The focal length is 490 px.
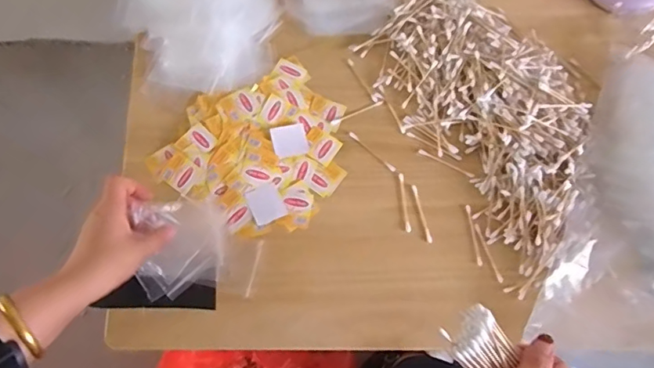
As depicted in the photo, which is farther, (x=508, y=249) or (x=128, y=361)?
(x=128, y=361)

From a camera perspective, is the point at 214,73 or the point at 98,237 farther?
the point at 214,73

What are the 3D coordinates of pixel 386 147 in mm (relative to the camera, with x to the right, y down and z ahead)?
(70, -44, 615)

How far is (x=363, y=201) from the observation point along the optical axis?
58.9 cm

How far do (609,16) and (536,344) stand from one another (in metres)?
0.502

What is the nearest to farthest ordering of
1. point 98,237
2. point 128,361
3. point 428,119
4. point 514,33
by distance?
1. point 98,237
2. point 428,119
3. point 514,33
4. point 128,361

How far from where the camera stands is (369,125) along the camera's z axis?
62.4 cm

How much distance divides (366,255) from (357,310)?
0.063m

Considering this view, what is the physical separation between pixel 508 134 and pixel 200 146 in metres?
0.364

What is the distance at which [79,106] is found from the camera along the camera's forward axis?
126.8cm

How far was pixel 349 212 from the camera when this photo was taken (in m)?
0.582

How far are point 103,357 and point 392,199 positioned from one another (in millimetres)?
740

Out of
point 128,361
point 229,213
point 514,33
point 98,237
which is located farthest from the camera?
point 128,361

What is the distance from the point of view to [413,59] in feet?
2.114

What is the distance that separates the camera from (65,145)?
4.199 ft

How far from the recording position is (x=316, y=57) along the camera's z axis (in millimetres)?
656

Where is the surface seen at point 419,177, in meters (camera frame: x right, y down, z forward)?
(0.107, -0.007, 0.603)

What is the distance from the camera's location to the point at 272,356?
0.845 metres

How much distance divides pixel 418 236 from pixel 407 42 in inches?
9.82

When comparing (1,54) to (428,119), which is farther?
(1,54)

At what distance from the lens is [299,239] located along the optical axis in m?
0.568

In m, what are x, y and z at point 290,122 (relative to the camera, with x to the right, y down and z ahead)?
(-0.047, -0.076, 0.612)

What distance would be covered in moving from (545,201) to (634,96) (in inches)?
7.11
